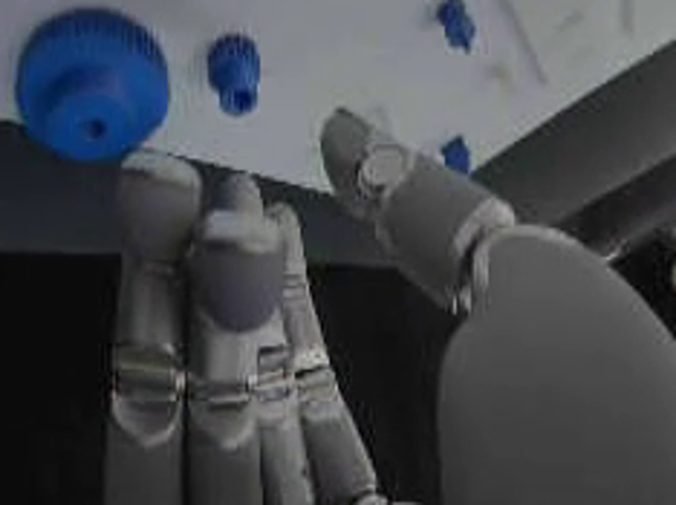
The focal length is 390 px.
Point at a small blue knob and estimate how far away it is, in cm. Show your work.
Location: (235, 70)
Endpoints: (232, 36), (232, 113)
Size in pixels = 113 - 36 = 77 px
Real size ~ 2.5 cm
Depth = focal length * real size / size in pixels = 390 * 2.5 / 77 = 12.7 cm
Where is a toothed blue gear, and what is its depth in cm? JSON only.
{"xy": [91, 79], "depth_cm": 10.3}
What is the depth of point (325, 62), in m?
0.168
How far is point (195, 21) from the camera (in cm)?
12.3
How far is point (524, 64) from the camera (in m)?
0.217
